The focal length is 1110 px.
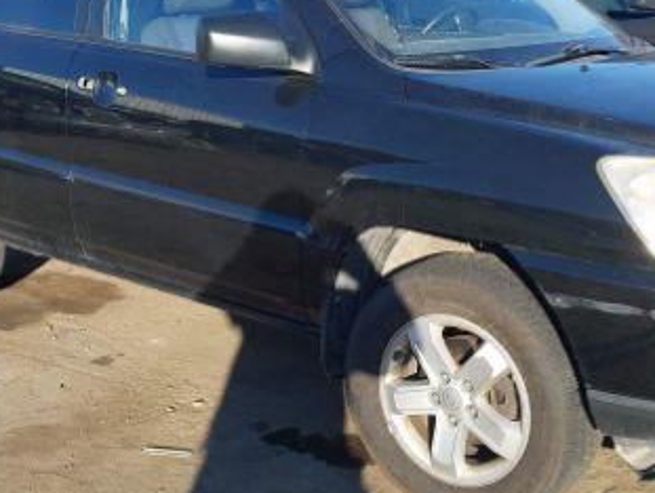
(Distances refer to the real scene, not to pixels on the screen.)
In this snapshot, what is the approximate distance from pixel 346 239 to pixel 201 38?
76 cm

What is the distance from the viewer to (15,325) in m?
5.06

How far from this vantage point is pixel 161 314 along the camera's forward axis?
203 inches

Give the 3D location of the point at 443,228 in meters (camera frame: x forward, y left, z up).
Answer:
(3.11, -0.33, 0.05)

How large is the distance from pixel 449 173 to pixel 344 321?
689mm

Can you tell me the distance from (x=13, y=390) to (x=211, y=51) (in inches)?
66.3

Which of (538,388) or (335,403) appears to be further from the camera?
(335,403)

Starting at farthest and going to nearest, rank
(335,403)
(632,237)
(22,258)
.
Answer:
(22,258)
(335,403)
(632,237)

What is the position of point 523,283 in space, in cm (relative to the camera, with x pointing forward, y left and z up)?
(304, -54, -10)

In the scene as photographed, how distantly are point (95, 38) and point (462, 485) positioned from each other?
2102mm

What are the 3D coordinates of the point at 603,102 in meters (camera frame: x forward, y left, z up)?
(3.10, -0.78, 0.41)

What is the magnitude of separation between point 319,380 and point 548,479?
1460 mm

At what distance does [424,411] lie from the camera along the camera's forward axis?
3315mm

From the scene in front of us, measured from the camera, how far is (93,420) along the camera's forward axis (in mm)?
4081

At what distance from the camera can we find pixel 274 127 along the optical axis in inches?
139

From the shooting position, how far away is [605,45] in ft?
12.8

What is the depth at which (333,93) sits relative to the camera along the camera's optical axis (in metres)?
3.39

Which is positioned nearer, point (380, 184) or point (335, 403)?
point (380, 184)

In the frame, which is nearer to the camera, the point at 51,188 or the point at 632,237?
the point at 632,237

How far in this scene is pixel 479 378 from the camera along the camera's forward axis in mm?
3143

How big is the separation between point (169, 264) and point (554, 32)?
161 cm

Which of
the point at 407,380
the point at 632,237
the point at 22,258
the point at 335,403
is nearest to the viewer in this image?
the point at 632,237

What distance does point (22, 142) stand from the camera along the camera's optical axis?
14.6 feet
